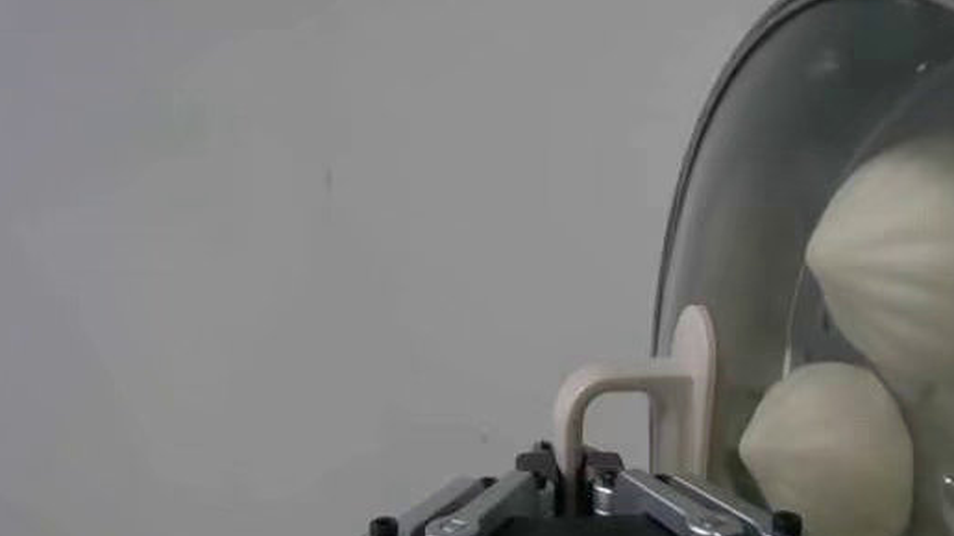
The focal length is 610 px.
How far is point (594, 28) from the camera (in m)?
0.527
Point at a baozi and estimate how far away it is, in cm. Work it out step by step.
Pixel: (938, 267)
Opposite edges: (937, 137), (937, 379)
Size in pixels = 379 - 137 = 242 px
True size ≈ 7.1 cm
Distance = focal length × true size / size in pixels = 610 × 7.1 / 242 = 17.9 cm
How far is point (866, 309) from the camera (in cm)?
18.2
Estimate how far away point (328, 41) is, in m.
0.516
